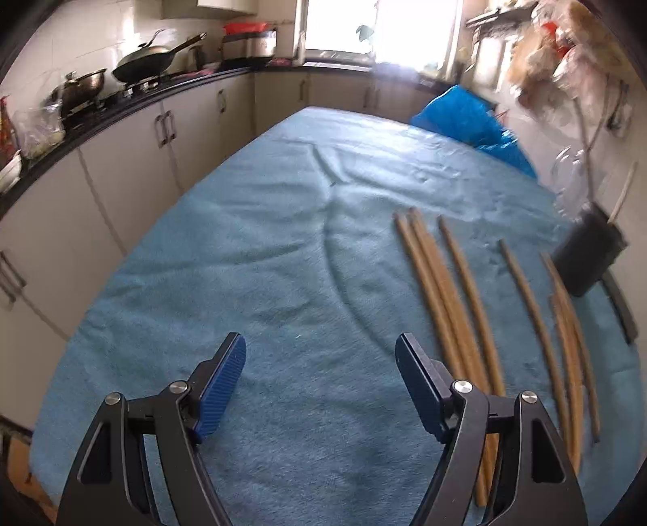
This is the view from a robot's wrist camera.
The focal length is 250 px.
If I'm looking through this camera, how far away is the blue-clothed bench at [251, 283]?
Answer:
~6.2 inches
depth of pixel [129, 334]
Answer:
~4.7 inches
Pixel [452, 228] is it farther from camera than pixel [386, 410]?
Answer:
Yes
What distance separates pixel [386, 202] from the camera?
Answer:
~9.2 inches
How far off is pixel [313, 334] from whoever took this picture?
Answer:
~5.5 inches
